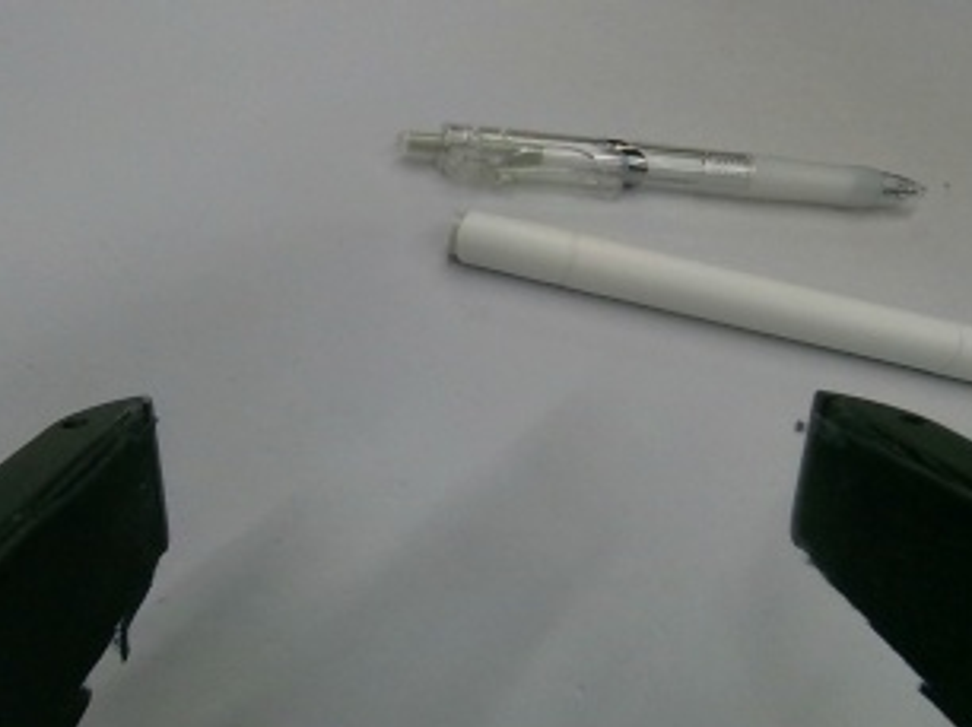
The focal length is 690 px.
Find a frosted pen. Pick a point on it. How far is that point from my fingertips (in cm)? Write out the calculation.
Where the fingertips would meet: at (466, 427), depth ≈ 11.4 cm
Frosted pen: at (538, 252), depth ≈ 15.9 cm
Forward = object depth - fingertip depth = 15.9 - 11.4 = 4.5 cm
Right of the fingertips ≈ 2.0 cm
Down from the fingertips ≈ -3.7 cm
Total distance = √(forward² + right² + down²) = √(4.5² + 2.0² + (-3.7)²) = 6.2 cm
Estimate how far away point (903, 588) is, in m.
0.07
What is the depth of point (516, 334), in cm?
15.7
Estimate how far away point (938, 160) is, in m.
0.21
